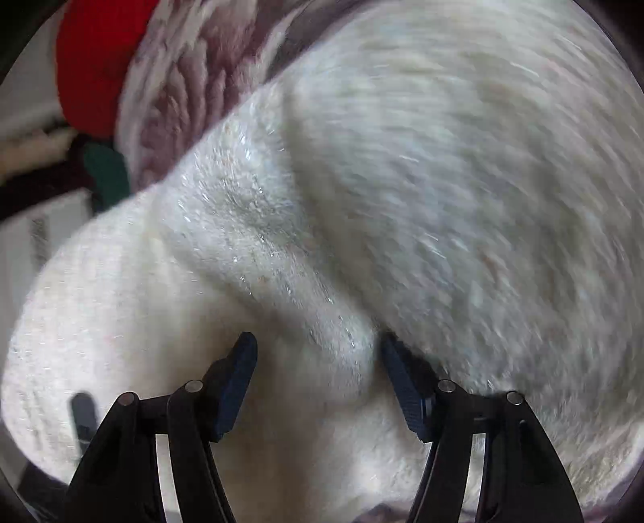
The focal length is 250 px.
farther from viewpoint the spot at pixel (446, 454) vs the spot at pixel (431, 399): spot at pixel (431, 399)
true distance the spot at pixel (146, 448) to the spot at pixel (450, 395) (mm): 105
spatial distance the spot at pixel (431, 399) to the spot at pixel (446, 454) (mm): 25
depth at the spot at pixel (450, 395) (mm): 66
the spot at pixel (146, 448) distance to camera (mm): 51
